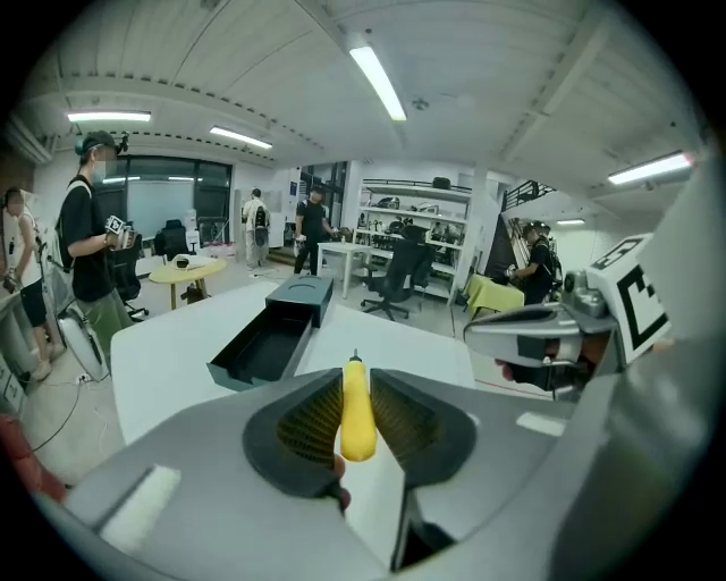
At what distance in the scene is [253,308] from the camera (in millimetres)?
498

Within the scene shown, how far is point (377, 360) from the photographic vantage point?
1.170 ft

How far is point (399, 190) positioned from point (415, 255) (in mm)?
1756

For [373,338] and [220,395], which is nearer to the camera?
[220,395]

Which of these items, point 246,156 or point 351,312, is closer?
point 351,312

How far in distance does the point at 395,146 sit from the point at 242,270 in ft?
13.372

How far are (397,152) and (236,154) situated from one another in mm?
3849

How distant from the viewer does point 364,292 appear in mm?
2929

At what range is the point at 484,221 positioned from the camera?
424.3 centimetres

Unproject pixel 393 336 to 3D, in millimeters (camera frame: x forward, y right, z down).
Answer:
(447, 93, 132)

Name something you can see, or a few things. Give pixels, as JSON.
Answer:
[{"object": "screwdriver", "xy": [356, 411]}]

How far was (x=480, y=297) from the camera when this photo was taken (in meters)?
1.932

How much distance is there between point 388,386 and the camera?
9.4 cm

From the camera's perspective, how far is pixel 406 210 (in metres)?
2.716

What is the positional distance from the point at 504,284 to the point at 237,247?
557.8cm

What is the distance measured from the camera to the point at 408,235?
159.2cm

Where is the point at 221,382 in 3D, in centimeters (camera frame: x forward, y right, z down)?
(22.3, -23.2, 16.2)

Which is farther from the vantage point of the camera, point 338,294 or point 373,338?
point 338,294
